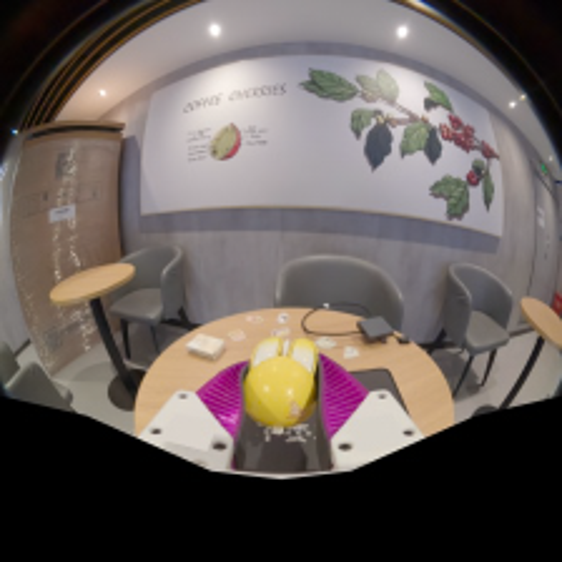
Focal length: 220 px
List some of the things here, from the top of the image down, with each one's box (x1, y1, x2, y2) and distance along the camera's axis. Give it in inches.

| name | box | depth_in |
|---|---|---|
| gray chair | [108, 246, 198, 359] | 59.4 |
| gray chair | [273, 253, 404, 331] | 46.0 |
| round wooden table | [135, 309, 454, 437] | 10.6 |
| black power adapter | [356, 316, 394, 344] | 16.5 |
| white sticker | [228, 329, 246, 341] | 18.2 |
| white small box | [186, 334, 226, 359] | 15.2 |
| white sticker | [316, 336, 336, 349] | 17.2 |
| white sticker | [344, 346, 359, 359] | 15.7 |

